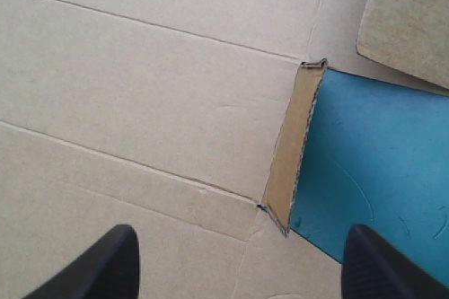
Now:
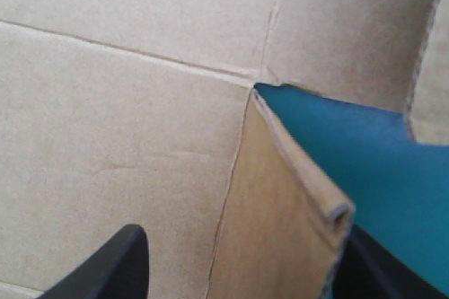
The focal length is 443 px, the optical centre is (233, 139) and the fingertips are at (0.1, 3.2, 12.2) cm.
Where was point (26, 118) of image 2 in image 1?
[182, 78]
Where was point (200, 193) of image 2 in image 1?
[269, 120]
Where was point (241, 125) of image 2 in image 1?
[293, 83]
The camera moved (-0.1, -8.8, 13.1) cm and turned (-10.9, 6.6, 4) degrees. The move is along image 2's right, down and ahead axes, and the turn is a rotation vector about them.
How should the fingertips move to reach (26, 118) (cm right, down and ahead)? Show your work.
Same point in image 1: (182, 78)
Lens distortion: small
Corrected for the turn = (182, 78) rotated by (10.9, -6.6, -4) degrees = (118, -8)
Shift in y = -8 - 118 = -126 px
Pixels from centre = -8 - 139 = -147 px
Depth = (focal length × move down - pixels from centre × move ahead) / shift = (443 × (-8.8) - (-147) × 13.1) / (-126) = (-3898.4 - (-1925.7)) / (-126) = -1972.7 / (-126) = 15.7 cm
Right of the camera = (x - centre x) × depth / focal length = (26 - 233) × 15.7 / 443 = -7.3 cm
Down from the camera = (y - centre y) × depth / focal length = (118 - 139) × 15.7 / 443 = -0.7 cm
Offset = (right, down, depth) - fingertips = (-7.3, -0.7, 15.7) - (0.1, 3.2, 12.2) = (-7.4, -3.9, 3.5) cm
Would closing now pinch that exact spot? no
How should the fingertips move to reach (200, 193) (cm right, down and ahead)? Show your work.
Same point in image 1: (269, 120)
Lens distortion: small
Corrected for the turn = (269, 120) rotated by (10.9, -6.6, -4) degrees = (214, 33)
Shift in y = 33 - 193 = -160 px
Pixels from centre = 33 - 139 = -106 px
Depth = (focal length × move down - pixels from centre × move ahead) / shift = (443 × (-8.8) - (-106) × 13.1) / (-160) = (-3898.4 - (-1388.6)) / (-160) = -2509.8 / (-160) = 15.7 cm
Right of the camera = (x - centre x) × depth / focal length = (200 - 233) × 15.7 / 443 = -1.2 cm
Down from the camera = (y - centre y) × depth / focal length = (193 - 139) × 15.7 / 443 = 1.9 cm
Offset = (right, down, depth) - fingertips = (-1.2, 1.9, 15.7) - (0.1, 3.2, 12.2) = (-1.3, -1.3, 3.5) cm
Would closing now pinch that exact spot? no
